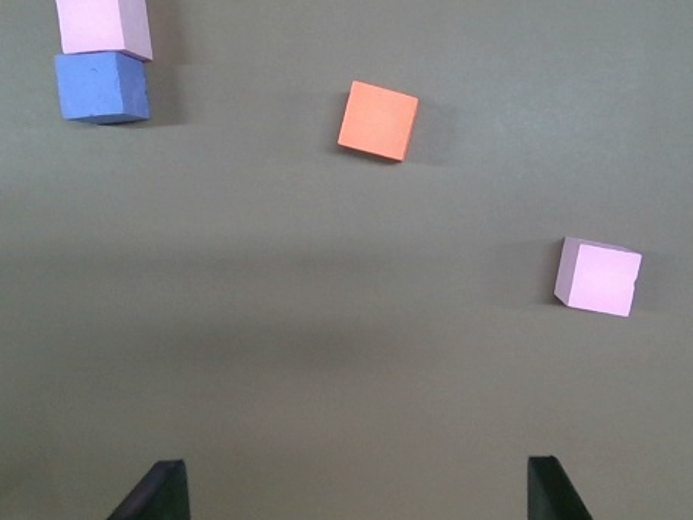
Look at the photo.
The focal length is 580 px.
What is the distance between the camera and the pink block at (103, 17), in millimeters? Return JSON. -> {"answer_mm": 522}
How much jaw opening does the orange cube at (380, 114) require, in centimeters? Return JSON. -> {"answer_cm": 6.2}
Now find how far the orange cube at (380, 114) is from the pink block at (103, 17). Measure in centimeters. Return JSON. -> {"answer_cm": 26.7}
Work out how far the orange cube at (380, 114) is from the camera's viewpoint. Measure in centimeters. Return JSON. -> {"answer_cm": 53.1}
